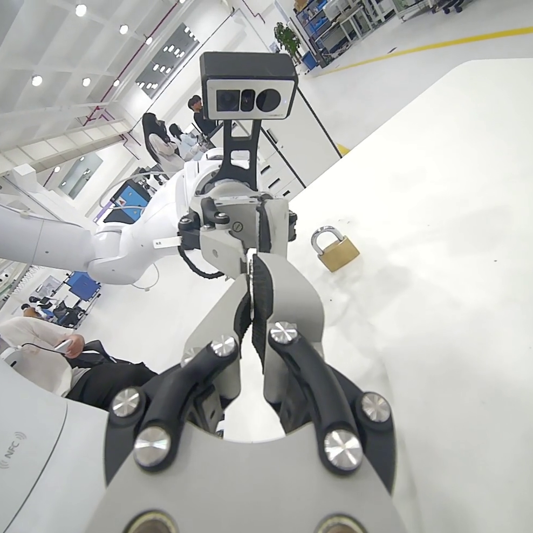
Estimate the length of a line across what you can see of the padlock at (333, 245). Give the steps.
Real size ≈ 4.3 cm
Opposite edges: (319, 258), (345, 235)
Size in the image = √((345 - 319)² + (258 - 235)²) = 35 px
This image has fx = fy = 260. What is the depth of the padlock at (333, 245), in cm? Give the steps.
Distance = focal length × real size / size in the image = 260 × 4.3 / 35 = 31.9 cm
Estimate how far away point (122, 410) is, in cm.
7.2
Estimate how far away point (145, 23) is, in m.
5.000
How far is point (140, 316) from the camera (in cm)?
318.2
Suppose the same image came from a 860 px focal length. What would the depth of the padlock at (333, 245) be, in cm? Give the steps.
Distance = focal length × real size / size in the image = 860 × 4.3 / 35 = 105.7 cm
